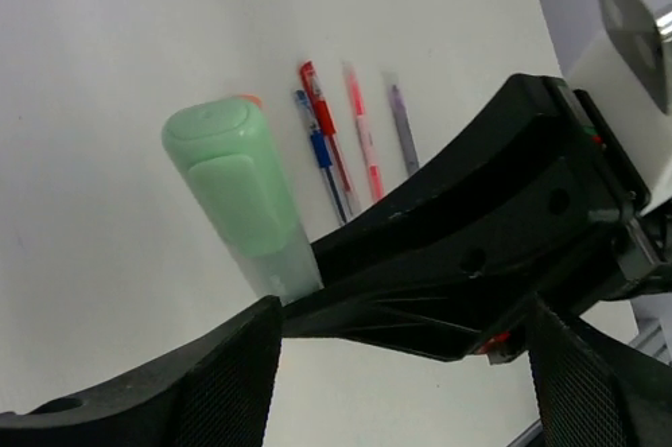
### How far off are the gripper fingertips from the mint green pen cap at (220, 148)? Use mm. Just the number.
64

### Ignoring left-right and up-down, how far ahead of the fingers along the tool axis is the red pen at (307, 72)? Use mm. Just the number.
316

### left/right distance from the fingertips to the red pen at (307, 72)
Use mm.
82 to the left

